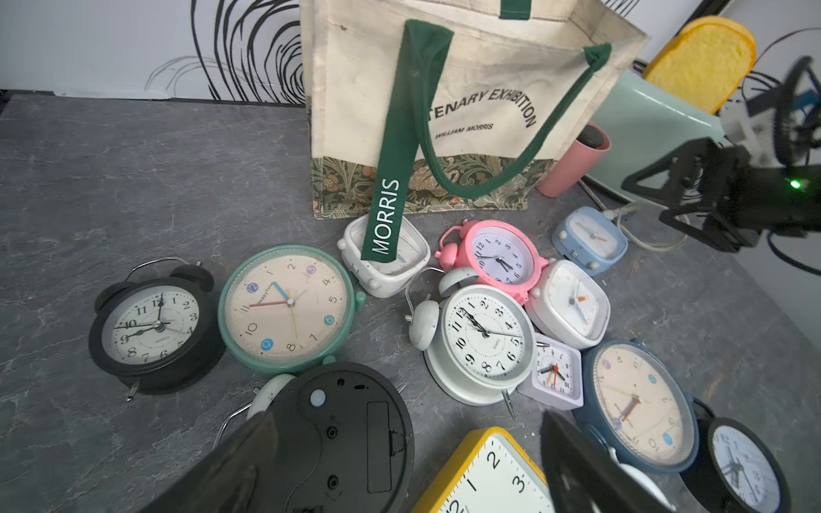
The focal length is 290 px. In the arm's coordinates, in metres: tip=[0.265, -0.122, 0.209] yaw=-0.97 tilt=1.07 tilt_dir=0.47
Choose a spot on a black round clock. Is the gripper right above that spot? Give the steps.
Black round clock: at (351, 435)
Going straight down, the gripper lands at: (361, 446)
Offset right in the picture ≈ -0.009 m
Offset up in the picture ≈ 0.007 m
Picture right, in the arm's axes = (cos(yaw), sin(yaw)) = (cos(-0.97), sin(-0.97)) = (0.565, -0.825)
Picture up, in the arm's axes = (-sin(yaw), cos(yaw)) = (0.825, 0.565)
Move = offset right × picture right + offset up × picture up = -0.009 × (0.565, -0.825) + 0.007 × (0.825, 0.565) = (0.001, 0.011) m
Goal = tip + move = (0.265, -0.122) + (0.001, 0.011) = (0.266, -0.111) m
Length of the move = √(0.001² + 0.011²) = 0.011 m
Lined up (within 0.02 m)? 0.011 < 0.02, so yes
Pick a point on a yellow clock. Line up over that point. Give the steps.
Yellow clock: at (488, 480)
Going straight down, the gripper lands at: (361, 446)
Offset right in the picture ≈ 0.114 m
Offset up in the picture ≈ -0.021 m
Picture right, in the arm's axes = (cos(yaw), sin(yaw)) = (cos(-0.97), sin(-0.97)) = (0.565, -0.825)
Picture up, in the arm's axes = (-sin(yaw), cos(yaw)) = (0.825, 0.565)
Move = offset right × picture right + offset up × picture up = 0.114 × (0.565, -0.825) + (-0.021) × (0.825, 0.565) = (0.047, -0.106) m
Goal = tip + move = (0.265, -0.122) + (0.047, -0.106) = (0.312, -0.228) m
Length of the move = √(0.047² + (-0.106)²) = 0.116 m
Already lined up (within 0.02 m)? 0.116 ≥ 0.02, so no
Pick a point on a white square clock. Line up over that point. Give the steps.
White square clock: at (415, 253)
Going straight down, the gripper lands at: (361, 446)
Offset right in the picture ≈ 0.050 m
Offset up in the picture ≈ 0.189 m
Picture right, in the arm's axes = (cos(yaw), sin(yaw)) = (cos(-0.97), sin(-0.97)) = (0.565, -0.825)
Picture up, in the arm's axes = (-sin(yaw), cos(yaw)) = (0.825, 0.565)
Move = offset right × picture right + offset up × picture up = 0.050 × (0.565, -0.825) + 0.189 × (0.825, 0.565) = (0.184, 0.066) m
Goal = tip + move = (0.265, -0.122) + (0.184, 0.066) = (0.449, -0.056) m
Length of the move = √(0.184² + 0.066²) = 0.195 m
Already lined up (within 0.02 m)? 0.195 ≥ 0.02, so no
